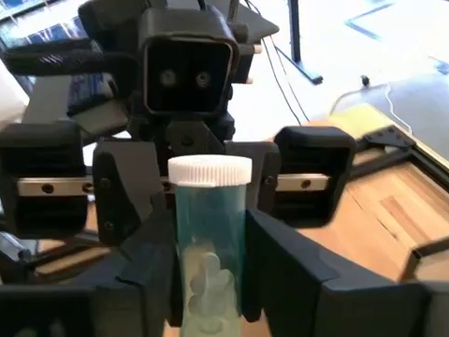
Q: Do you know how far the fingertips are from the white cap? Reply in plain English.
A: Distance from the claw tips to the white cap is estimated at 2.7cm.
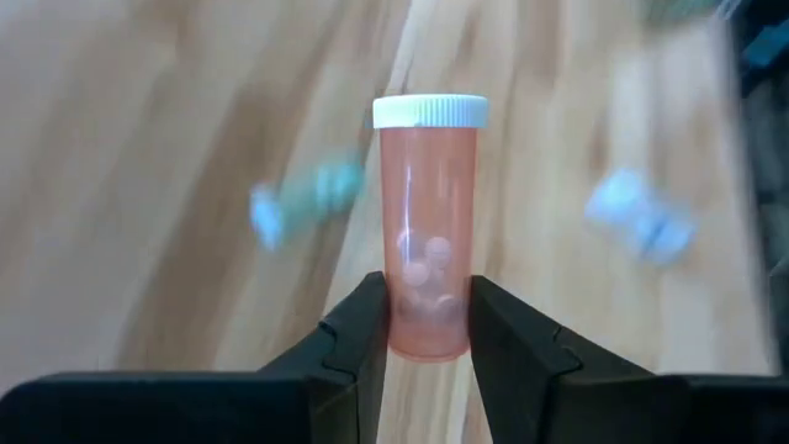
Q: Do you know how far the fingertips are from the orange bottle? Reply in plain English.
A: Distance from the claw tips to the orange bottle is estimated at 2.4cm.
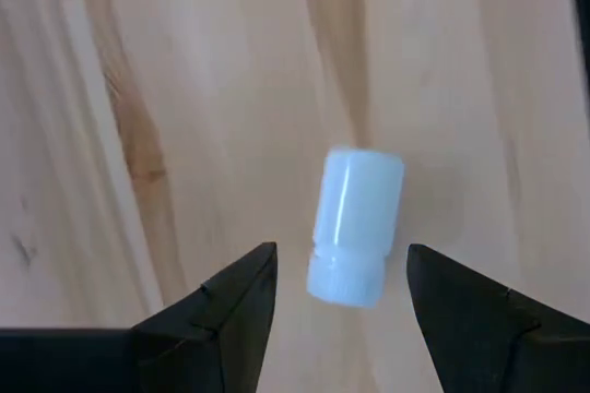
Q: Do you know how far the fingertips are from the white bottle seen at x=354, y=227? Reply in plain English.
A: Distance from the claw tips to the white bottle seen at x=354, y=227 is estimated at 1.8cm.
